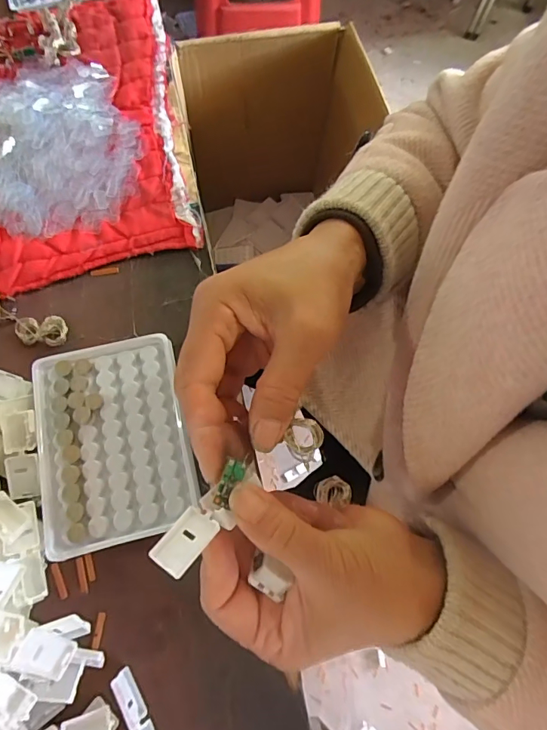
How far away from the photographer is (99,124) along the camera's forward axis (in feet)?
1.240

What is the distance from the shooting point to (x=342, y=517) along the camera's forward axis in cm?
24.6

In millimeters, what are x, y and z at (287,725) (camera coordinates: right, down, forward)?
(8, 211, 279)

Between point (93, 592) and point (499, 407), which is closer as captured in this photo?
point (499, 407)

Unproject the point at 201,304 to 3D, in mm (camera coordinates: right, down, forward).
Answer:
(-35, -29, 210)

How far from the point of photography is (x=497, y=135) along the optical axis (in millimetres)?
196

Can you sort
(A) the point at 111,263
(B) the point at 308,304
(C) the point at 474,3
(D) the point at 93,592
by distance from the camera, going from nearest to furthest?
(B) the point at 308,304 → (D) the point at 93,592 → (A) the point at 111,263 → (C) the point at 474,3

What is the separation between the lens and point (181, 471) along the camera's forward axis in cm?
29.7

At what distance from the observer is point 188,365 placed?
0.205 metres

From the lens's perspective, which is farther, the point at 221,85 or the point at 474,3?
the point at 474,3

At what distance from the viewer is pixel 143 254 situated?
0.356 m

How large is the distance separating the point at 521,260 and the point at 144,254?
0.901 feet

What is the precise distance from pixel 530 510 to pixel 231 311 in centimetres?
16.6

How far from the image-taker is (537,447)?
21.2 centimetres

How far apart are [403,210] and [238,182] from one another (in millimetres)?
896

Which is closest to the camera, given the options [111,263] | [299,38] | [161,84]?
[111,263]

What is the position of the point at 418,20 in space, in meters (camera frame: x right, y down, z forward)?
(0.497, -1.192, 1.474)

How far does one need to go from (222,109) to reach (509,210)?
820 mm

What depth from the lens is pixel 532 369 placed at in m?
0.189

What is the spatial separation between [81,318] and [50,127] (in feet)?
0.591

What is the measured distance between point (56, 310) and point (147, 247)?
0.087m

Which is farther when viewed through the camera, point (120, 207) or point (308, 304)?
point (120, 207)

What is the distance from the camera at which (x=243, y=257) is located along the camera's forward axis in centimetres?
106.1
